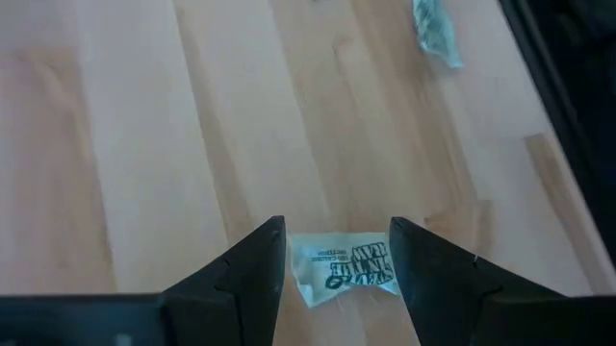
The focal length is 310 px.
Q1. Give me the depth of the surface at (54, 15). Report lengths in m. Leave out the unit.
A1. 0.136

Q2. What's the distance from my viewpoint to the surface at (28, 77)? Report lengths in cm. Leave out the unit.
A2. 12.8

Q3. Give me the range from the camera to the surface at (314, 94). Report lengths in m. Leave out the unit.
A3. 0.151

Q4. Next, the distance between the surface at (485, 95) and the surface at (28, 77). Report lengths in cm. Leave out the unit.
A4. 21.8

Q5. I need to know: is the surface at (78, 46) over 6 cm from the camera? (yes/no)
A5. yes

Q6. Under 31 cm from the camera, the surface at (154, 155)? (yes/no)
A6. yes

